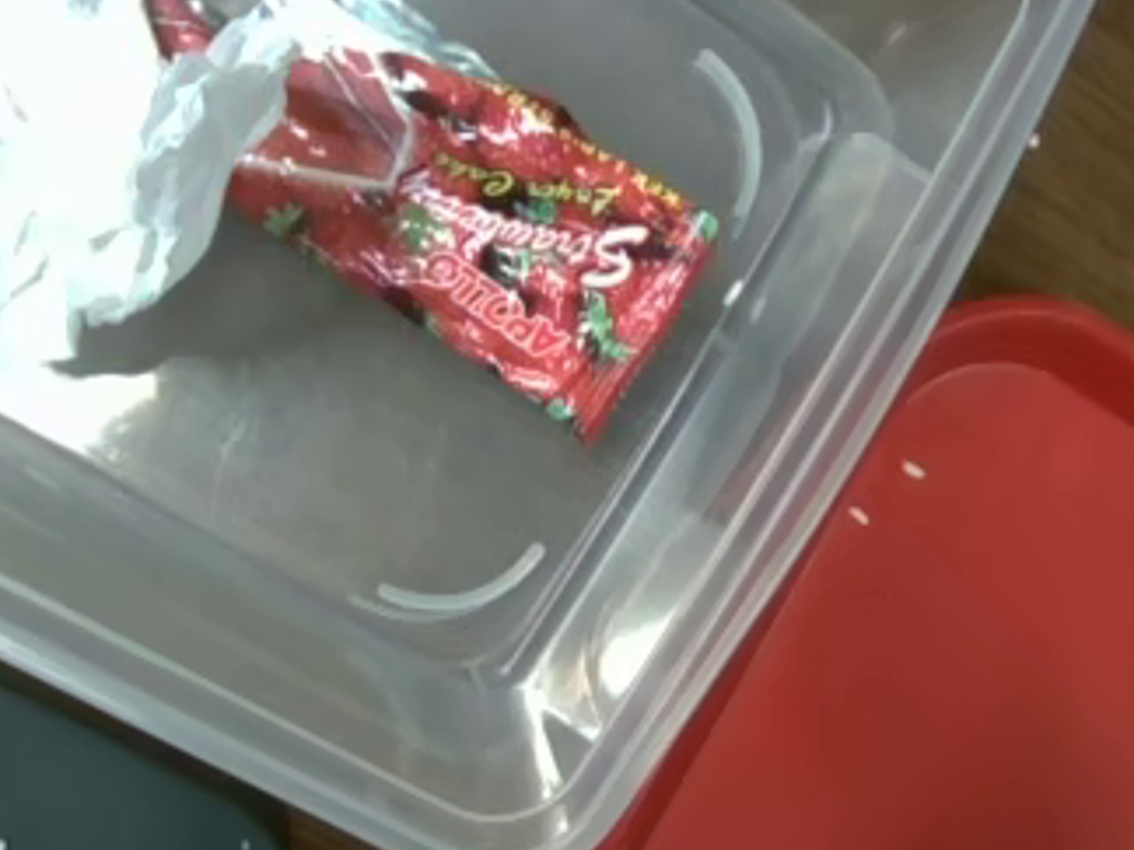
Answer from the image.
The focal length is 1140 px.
Query: To set a cup down as far from the black tray near (103, 816) as possible, which side of the image should it go on, left or right?
Result: right
Query: To slide the red tray near (1121, 683) away from the centre of the photo, which side of it should you push on, right or left?
Result: left
Query: Which side, right or left, should the arm veer to deliberately nudge the black tray near (103, 816)?
Result: left
